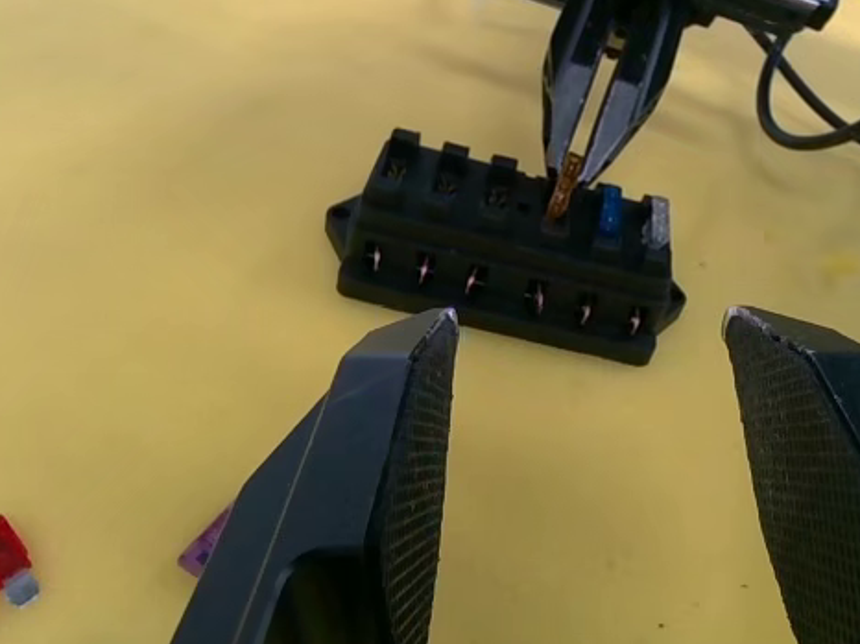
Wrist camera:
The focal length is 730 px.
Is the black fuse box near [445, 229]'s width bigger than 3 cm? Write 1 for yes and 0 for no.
1

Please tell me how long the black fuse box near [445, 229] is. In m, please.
Approx. 0.110 m

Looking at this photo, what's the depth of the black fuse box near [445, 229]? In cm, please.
Approx. 19.8 cm

